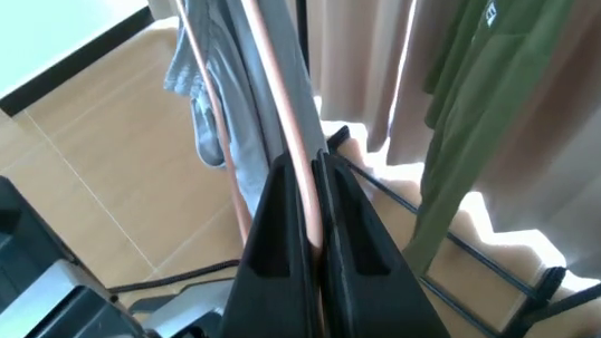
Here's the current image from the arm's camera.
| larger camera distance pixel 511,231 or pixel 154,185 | pixel 154,185 |
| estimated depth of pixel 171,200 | 47.6 inches |
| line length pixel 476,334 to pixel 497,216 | 12.7 inches |
